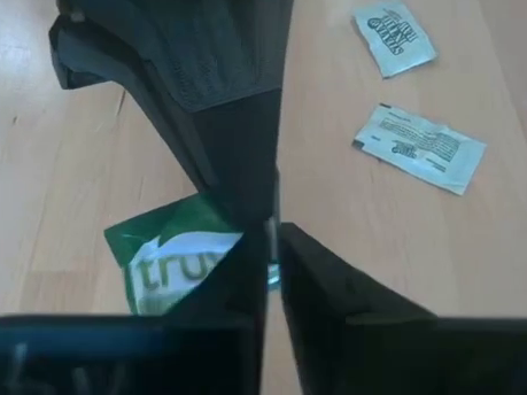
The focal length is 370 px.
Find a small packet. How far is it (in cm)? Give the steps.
Position in the image: (412, 142)
Edges: (369, 122), (474, 171)
Apparent span = sqrt((474 - 369)**2 + (171 - 122)**2) = 116 px
True span ~ 6.0 cm
Depth = focal length * true span / apparent span = 370 * 6.0 / 116 = 19.1 cm
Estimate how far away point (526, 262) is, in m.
0.171
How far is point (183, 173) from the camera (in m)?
0.231
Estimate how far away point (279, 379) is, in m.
0.173
